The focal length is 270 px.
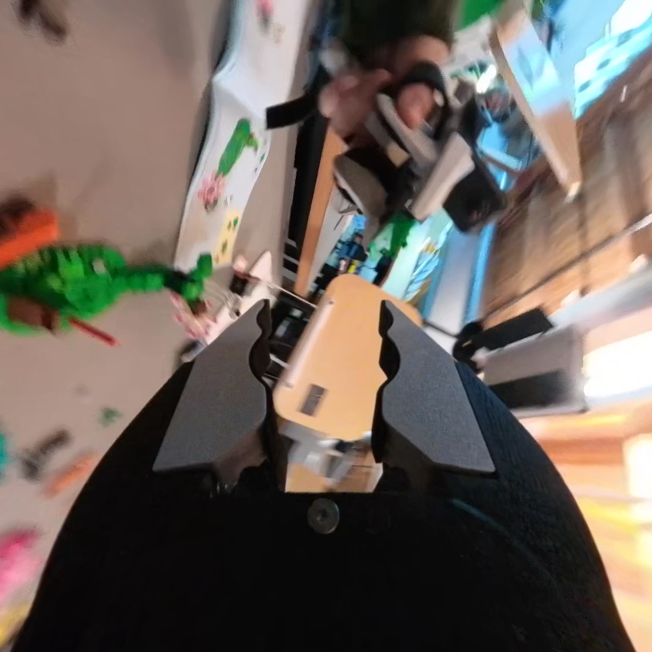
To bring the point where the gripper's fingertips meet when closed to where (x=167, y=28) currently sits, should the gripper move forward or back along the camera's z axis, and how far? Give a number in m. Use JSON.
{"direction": "forward", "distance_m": 0.027}

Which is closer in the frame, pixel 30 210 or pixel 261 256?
pixel 30 210

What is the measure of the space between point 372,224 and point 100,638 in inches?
7.22

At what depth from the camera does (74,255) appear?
18.8cm

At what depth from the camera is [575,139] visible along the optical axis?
17.28 inches

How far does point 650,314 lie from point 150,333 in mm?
3002

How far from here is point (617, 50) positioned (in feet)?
12.755

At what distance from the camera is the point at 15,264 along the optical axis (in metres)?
0.162

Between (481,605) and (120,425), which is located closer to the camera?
(481,605)

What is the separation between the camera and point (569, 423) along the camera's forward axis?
2725 millimetres

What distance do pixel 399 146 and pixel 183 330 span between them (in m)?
0.359

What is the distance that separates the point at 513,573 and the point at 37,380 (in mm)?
310

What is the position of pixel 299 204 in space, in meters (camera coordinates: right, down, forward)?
(-0.058, -0.262, 0.593)

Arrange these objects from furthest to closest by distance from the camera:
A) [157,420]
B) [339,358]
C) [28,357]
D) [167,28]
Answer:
[339,358]
[28,357]
[167,28]
[157,420]

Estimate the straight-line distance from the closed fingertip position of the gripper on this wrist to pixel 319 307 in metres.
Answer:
0.406

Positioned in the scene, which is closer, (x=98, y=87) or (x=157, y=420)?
(x=157, y=420)

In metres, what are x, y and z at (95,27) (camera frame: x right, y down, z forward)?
(-0.123, -0.160, 0.146)

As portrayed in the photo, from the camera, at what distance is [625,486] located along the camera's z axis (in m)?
2.090

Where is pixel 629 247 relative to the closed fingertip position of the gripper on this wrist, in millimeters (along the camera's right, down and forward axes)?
(3092, -790, 2631)

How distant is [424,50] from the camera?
166mm

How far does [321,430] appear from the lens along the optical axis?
610mm

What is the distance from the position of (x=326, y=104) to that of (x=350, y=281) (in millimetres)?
385

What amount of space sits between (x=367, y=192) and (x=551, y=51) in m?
7.060

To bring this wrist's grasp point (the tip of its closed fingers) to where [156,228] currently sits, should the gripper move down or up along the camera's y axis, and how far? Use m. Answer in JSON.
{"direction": "up", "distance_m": 0.078}

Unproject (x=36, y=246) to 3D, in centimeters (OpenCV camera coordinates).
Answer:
(-16.9, -4.7, 16.0)

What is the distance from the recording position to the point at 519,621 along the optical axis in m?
0.039

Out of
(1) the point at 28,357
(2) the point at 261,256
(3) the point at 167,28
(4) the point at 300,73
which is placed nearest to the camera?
(3) the point at 167,28
